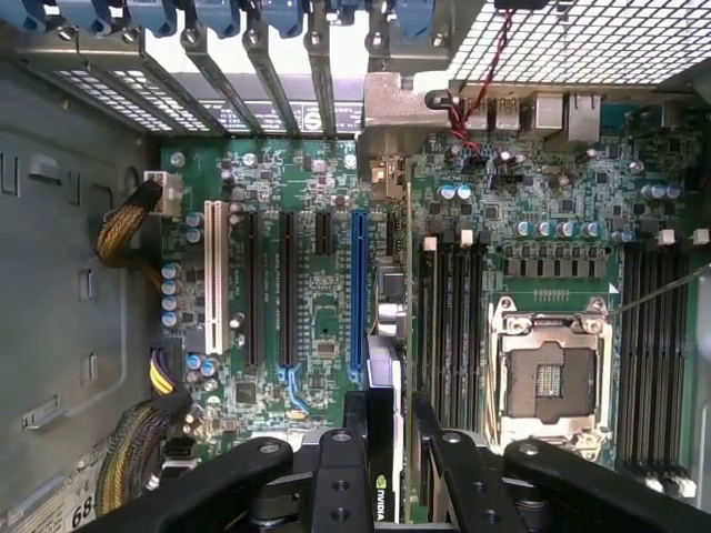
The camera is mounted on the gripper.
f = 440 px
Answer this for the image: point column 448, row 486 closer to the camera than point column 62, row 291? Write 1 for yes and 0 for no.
1
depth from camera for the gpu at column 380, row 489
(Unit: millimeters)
158
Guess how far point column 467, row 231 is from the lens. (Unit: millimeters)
239
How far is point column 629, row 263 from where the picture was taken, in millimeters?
257
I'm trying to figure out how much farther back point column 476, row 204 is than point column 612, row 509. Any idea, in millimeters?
172
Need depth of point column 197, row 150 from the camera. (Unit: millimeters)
250
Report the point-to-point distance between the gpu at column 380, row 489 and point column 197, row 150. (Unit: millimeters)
201
